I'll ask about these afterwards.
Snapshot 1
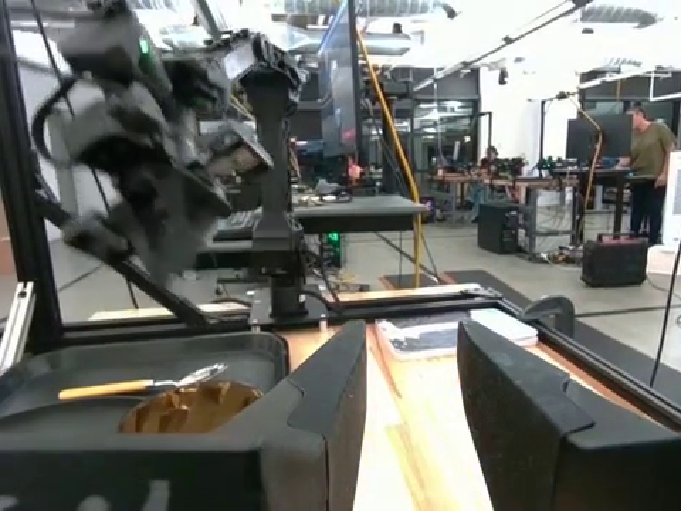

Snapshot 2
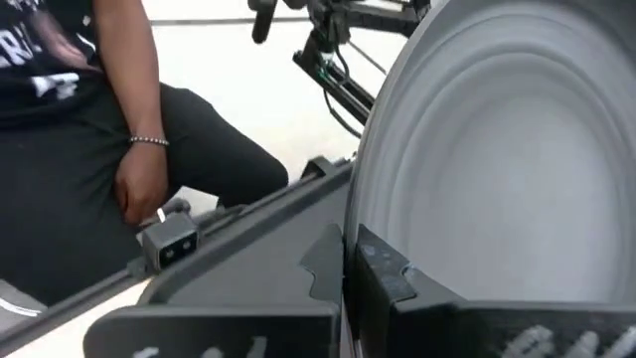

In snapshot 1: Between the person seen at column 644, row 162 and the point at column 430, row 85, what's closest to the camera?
the person seen at column 644, row 162
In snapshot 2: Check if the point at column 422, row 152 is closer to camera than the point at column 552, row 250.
Yes
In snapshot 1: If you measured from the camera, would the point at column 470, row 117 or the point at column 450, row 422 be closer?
The point at column 450, row 422 is nearer the lens.
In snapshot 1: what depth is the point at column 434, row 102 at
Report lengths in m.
Looks like 5.40 metres.
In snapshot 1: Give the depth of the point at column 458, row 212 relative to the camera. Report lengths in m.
Around 5.61 metres.
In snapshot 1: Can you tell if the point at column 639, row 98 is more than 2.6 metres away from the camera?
Yes
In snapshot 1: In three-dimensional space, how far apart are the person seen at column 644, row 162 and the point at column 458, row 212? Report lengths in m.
Estimated: 2.09 metres.
